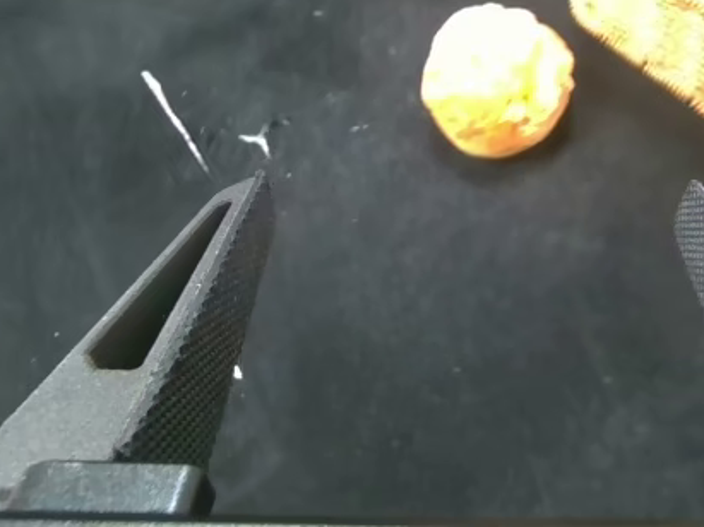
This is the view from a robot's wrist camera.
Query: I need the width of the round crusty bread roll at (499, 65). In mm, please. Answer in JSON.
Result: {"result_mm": 77}
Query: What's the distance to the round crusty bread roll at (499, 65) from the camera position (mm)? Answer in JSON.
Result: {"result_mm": 272}
